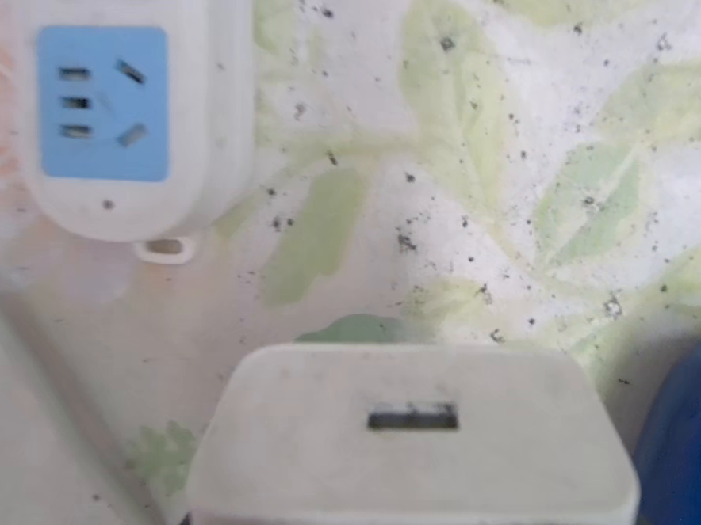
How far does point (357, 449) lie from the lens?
7.7 centimetres

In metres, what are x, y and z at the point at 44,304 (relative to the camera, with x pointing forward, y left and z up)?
(0.190, 0.097, -0.011)

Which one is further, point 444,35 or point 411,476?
point 444,35

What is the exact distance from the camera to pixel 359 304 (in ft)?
0.53

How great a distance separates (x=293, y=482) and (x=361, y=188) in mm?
94

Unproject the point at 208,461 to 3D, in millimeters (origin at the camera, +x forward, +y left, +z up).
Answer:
(77, 18, -24)

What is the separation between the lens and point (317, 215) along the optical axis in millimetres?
159

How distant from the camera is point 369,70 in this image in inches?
5.77

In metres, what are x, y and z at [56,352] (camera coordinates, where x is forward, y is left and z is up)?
(0.193, 0.094, -0.026)

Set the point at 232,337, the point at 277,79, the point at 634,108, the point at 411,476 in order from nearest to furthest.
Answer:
the point at 411,476, the point at 634,108, the point at 277,79, the point at 232,337

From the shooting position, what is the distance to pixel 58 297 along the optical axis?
0.19 metres

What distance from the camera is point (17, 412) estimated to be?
20.1 cm

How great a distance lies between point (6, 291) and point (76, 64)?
0.291 feet

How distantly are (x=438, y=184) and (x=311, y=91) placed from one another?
4.5 cm

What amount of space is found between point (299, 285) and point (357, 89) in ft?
0.19

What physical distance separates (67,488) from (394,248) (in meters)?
0.14

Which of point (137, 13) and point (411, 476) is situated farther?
point (137, 13)

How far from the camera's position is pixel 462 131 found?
5.63 inches

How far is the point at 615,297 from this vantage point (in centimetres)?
14.1

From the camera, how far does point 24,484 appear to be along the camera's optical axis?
206mm

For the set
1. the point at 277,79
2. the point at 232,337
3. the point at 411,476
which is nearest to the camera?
the point at 411,476

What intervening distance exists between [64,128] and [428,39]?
0.10 meters

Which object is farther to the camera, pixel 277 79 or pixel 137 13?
pixel 277 79
